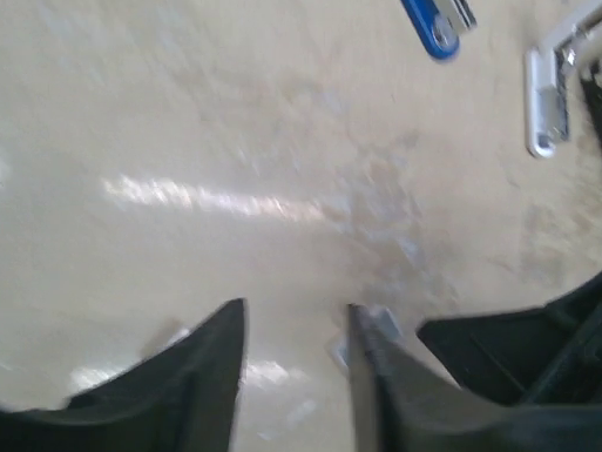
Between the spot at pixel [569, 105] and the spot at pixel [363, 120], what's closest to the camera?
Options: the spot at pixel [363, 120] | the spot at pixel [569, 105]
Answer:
the spot at pixel [363, 120]
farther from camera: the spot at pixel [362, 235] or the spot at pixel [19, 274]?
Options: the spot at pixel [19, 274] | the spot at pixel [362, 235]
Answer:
the spot at pixel [362, 235]
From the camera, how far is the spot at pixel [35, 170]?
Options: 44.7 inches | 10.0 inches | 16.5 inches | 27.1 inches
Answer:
10.0 inches
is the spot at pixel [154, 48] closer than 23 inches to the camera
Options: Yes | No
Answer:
Yes
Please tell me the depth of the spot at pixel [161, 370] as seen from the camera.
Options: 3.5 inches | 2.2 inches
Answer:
3.5 inches
